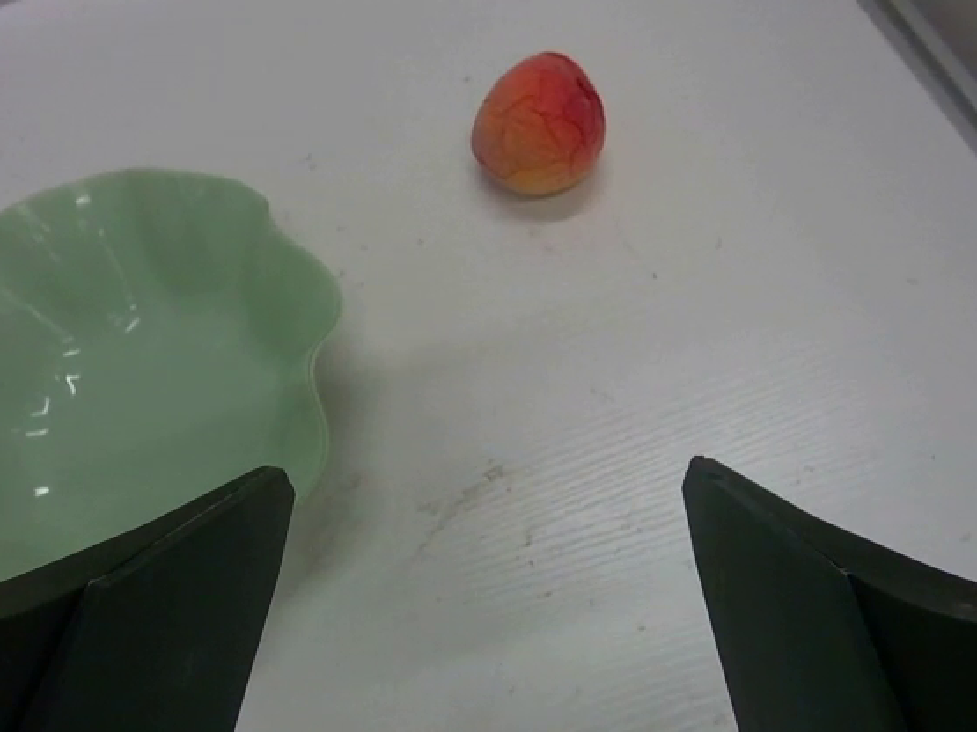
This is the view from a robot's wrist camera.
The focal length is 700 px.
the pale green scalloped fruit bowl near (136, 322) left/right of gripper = left
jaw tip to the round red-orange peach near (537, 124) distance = 8.9 in
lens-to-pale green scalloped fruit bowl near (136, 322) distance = 13.9 in
